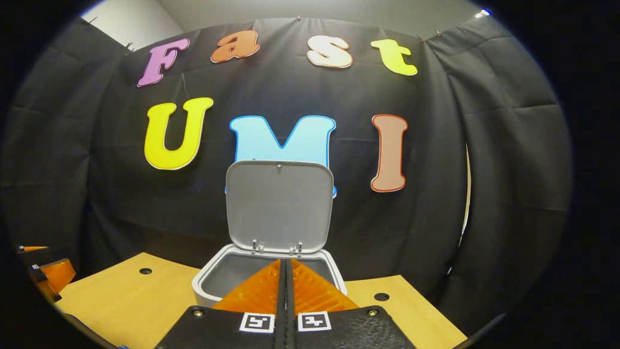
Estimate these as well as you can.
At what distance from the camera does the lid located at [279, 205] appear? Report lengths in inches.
~13.3 in
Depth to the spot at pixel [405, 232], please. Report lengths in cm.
~64.0 cm
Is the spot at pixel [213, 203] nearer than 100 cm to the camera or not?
yes
